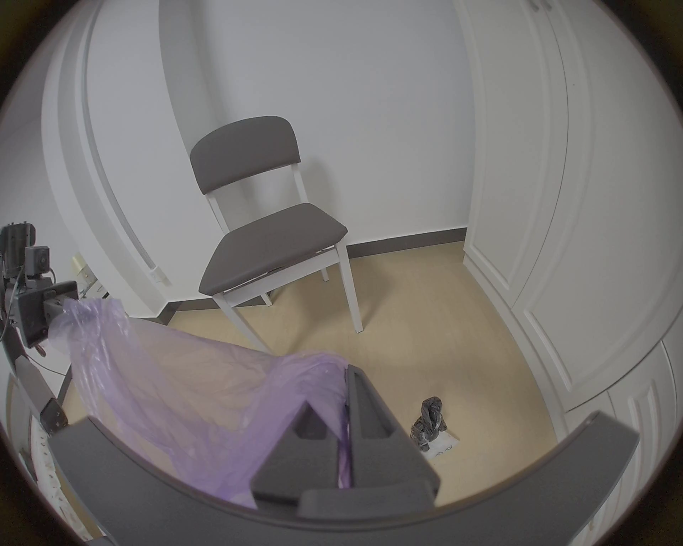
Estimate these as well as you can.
Q1. depth from camera for the point at [303, 284]
A. 99.2 cm
B. 141.9 cm
A1. A

Q2. Calculate the distance from the point at [278, 235] to the point at [303, 284].
A. 87.7 cm
B. 53.8 cm
A2. B

Q3. depth of the point at [296, 126]
A. 201.3 cm
B. 115.0 cm
C. 352.3 cm
D. 65.7 cm
A3. D

Q4. When you look at this photo, can you tell me which of the two, the point at [345, 304] or the point at [278, 235], is positioned farther away from the camera that took it?
A. the point at [278, 235]
B. the point at [345, 304]
A4. B

